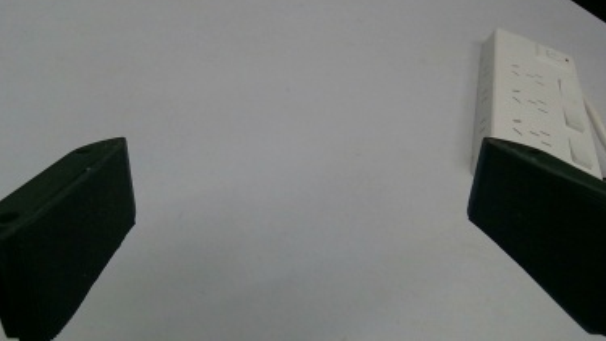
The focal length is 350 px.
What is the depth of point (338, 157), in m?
0.26
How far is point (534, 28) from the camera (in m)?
0.47
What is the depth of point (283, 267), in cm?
20.0
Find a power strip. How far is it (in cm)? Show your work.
Location: (530, 113)
Edges: (478, 100), (583, 104)
Size in the image = sqrt((583 - 478)^2 + (104 - 100)^2) = 105 px
Physical size: about 9.7 cm
Depth = focal length * physical size / size in the image = 350 * 9.7 / 105 = 32.3 cm
